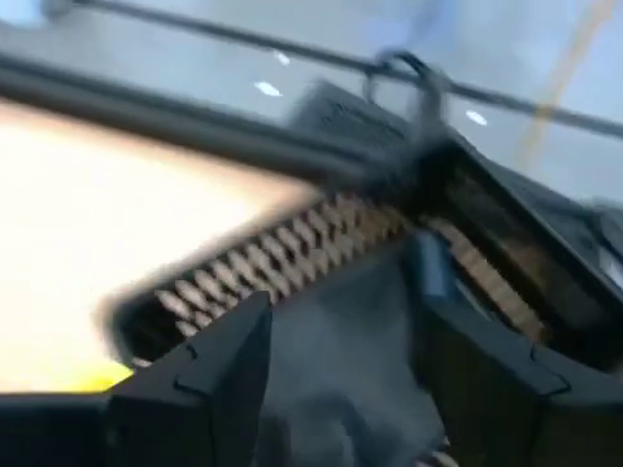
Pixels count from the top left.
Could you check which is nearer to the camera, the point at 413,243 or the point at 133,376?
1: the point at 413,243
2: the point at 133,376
2: the point at 133,376
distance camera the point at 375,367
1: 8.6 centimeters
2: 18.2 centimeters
2: 18.2 centimeters
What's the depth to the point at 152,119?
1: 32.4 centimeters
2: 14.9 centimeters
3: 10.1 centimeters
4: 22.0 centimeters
4: 22.0 centimeters
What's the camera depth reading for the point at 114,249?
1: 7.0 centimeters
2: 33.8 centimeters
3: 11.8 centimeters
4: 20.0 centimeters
4: 20.0 centimeters
